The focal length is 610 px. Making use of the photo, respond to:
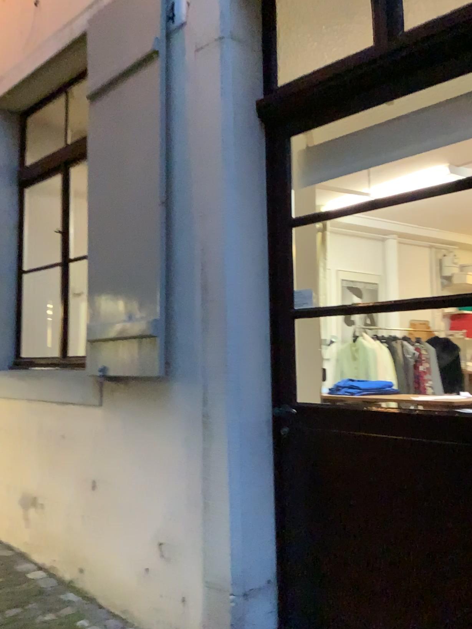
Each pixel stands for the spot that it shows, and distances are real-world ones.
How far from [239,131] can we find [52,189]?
6.27 feet

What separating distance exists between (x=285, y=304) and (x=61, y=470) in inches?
63.6

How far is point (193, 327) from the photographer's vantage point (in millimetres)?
2451

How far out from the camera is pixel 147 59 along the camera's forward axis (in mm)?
2634

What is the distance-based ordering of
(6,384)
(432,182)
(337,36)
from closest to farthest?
(432,182) < (337,36) < (6,384)

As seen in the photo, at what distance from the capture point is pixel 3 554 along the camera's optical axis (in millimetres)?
3398

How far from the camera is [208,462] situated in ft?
7.79

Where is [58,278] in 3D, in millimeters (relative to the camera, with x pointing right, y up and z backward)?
(-1081, 221, -3734)

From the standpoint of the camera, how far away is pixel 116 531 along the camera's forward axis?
2.82 meters

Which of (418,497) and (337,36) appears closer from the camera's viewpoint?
(418,497)

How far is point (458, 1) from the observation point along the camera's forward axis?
1.93m

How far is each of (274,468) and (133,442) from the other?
2.25ft

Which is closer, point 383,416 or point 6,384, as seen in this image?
point 383,416

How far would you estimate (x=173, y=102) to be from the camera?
254cm

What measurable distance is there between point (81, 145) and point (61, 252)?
66cm

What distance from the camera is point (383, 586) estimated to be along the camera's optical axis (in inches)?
80.4

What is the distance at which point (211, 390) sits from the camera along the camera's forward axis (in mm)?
2372

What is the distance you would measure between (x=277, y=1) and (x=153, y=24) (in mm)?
536

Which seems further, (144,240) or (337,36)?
(144,240)

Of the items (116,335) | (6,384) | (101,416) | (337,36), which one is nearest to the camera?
(337,36)

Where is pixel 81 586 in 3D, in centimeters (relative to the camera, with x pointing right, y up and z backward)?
(-74, -131, -297)

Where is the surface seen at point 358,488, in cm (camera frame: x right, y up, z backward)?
(42, -60, -213)

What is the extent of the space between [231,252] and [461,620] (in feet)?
4.71
